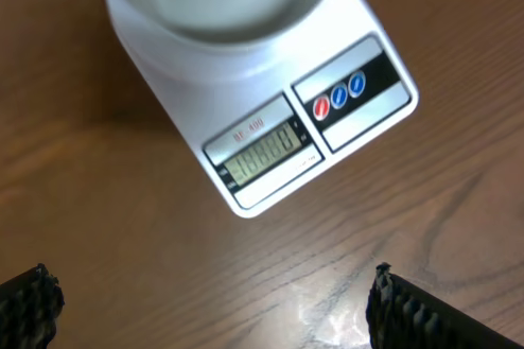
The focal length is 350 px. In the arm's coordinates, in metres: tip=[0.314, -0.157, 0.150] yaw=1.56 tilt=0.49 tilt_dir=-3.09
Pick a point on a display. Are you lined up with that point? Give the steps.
Display: at (281, 142)
Where the gripper would land: (222, 222)
Offset right in the picture ≈ 0.040 m
Offset up in the picture ≈ 0.057 m
Picture right, in the arm's axes = (cos(yaw), sin(yaw)) = (cos(1.56), sin(1.56)) = (0.011, 1.000)
Picture up, in the arm's axes = (-sin(yaw), cos(yaw)) = (-1.000, 0.011)
Move = offset right × picture right + offset up × picture up = 0.040 × (0.011, 1.000) + 0.057 × (-1.000, 0.011) = (-0.057, 0.041) m
Target = tip + move = (0.314, -0.157) + (-0.057, 0.041) = (0.257, -0.116) m
Length of the move = √((-0.057)² + 0.041²) = 0.070 m
Lined up (within 0.02 m)? 0.070 ≥ 0.02, so no
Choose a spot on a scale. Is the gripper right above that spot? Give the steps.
Scale: at (279, 99)
Where the gripper would land: (222, 222)
Offset right in the picture ≈ 0.038 m
Offset up in the picture ≈ 0.086 m
Picture right, in the arm's axes = (cos(yaw), sin(yaw)) = (cos(1.56), sin(1.56)) = (0.011, 1.000)
Picture up, in the arm's axes = (-sin(yaw), cos(yaw)) = (-1.000, 0.011)
Move = offset right × picture right + offset up × picture up = 0.038 × (0.011, 1.000) + 0.086 × (-1.000, 0.011) = (-0.086, 0.039) m
Target = tip + move = (0.314, -0.157) + (-0.086, 0.039) = (0.228, -0.118) m
Length of the move = √((-0.086)² + 0.039²) = 0.094 m
Lined up (within 0.02 m)? 0.094 ≥ 0.02, so no
